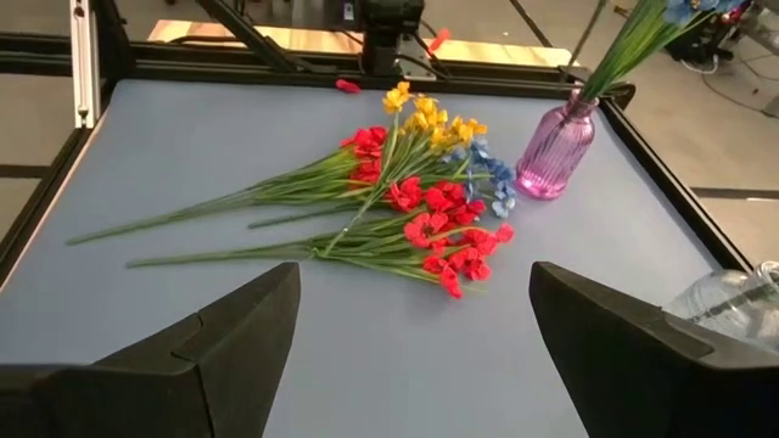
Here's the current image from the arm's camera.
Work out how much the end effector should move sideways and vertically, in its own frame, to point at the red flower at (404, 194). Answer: 0.004 m to the right, 0.068 m down
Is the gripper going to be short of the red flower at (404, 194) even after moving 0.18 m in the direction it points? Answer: Yes
